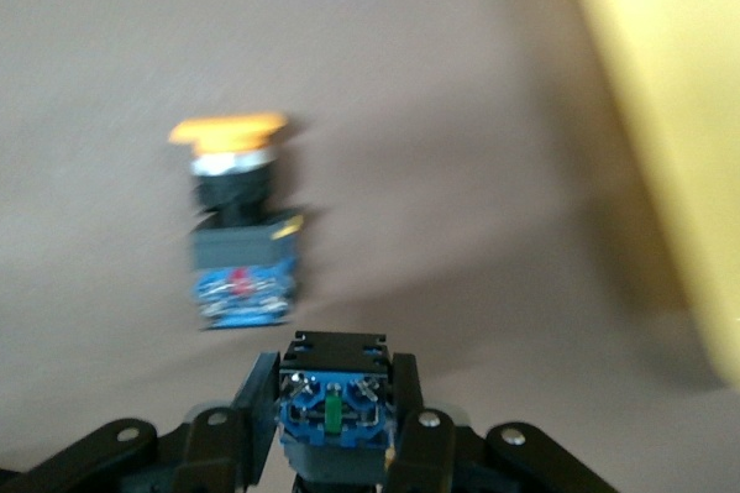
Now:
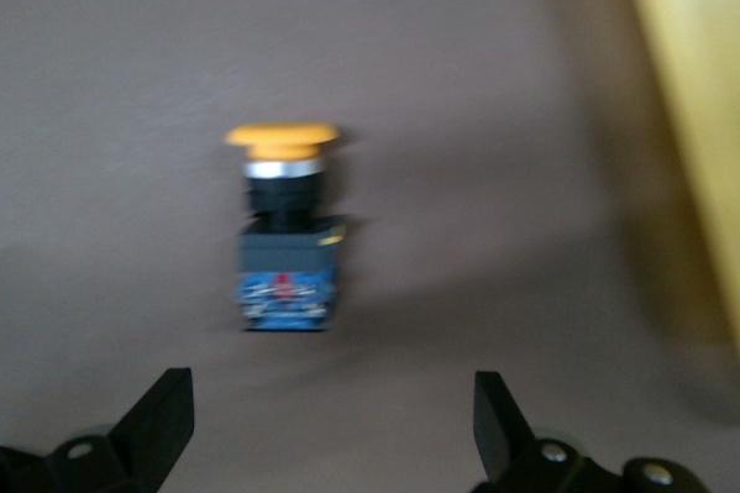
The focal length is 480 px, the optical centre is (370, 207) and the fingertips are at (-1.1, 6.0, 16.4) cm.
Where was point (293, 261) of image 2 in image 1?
[248, 255]
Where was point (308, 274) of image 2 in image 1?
[264, 267]
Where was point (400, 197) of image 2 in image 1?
[357, 183]
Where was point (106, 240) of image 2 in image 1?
[61, 246]
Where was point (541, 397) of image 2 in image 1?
[510, 378]
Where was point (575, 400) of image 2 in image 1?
[543, 380]
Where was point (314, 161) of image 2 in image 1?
[262, 151]
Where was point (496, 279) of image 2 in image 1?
[458, 264]
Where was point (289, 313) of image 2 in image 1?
[249, 308]
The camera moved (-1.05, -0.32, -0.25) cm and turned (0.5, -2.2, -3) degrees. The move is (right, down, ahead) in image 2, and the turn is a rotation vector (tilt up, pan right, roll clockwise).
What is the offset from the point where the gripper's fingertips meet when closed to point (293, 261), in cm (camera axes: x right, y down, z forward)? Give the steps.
Same point in image 1: (248, 255)
Lens distortion: small
Without the rotation = (248, 255) rotated by (-0.5, 2.2, 3) degrees = (265, 253)
Shift in x = 265 - 293 = -28 px
Pixels from centre = 265 - 370 = -105 px
Depth = (focal length * move right - pixels from centre * move ahead) / shift = (480 * (-1.05) - (-105) * (-0.25)) / (-28) = (-504 - 26.25) / (-28) = -530.25 / (-28) = 18.9 cm
Right of the camera = (x - centre x) * depth / focal length = (293 - 370) * 18.9 / 480 = -3.0 cm
Down from the camera = (y - centre y) * depth / focal length = (261 - 207) * 18.9 / 480 = 2.1 cm
Offset = (right, down, depth) - fingertips = (-3.0, 2.1, 18.9) - (-1.1, 6.0, 16.4) = (-1.9, -3.9, 2.5) cm
If I closed now, would that point be between the fingertips? no
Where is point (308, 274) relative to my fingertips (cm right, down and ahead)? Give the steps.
Same point in image 1: (264, 267)
Lens distortion: small
Without the rotation = (264, 267) rotated by (-0.5, 2.2, 3) degrees = (280, 266)
Shift in x = 280 - 308 = -28 px
Pixels from centre = 280 - 370 = -90 px
Depth = (focal length * move right - pixels from centre * move ahead) / shift = (480 * (-1.05) - (-90) * (-0.25)) / (-28) = (-504 - 22.5) / (-28) = -526.5 / (-28) = 18.8 cm
Right of the camera = (x - centre x) * depth / focal length = (308 - 370) * 18.8 / 480 = -2.4 cm
Down from the camera = (y - centre y) * depth / focal length = (274 - 207) * 18.8 / 480 = 2.6 cm
Offset = (right, down, depth) - fingertips = (-2.4, 2.6, 18.8) - (-1.1, 6.0, 16.4) = (-1.3, -3.4, 2.4) cm
If I closed now, would that point be between the fingertips? no
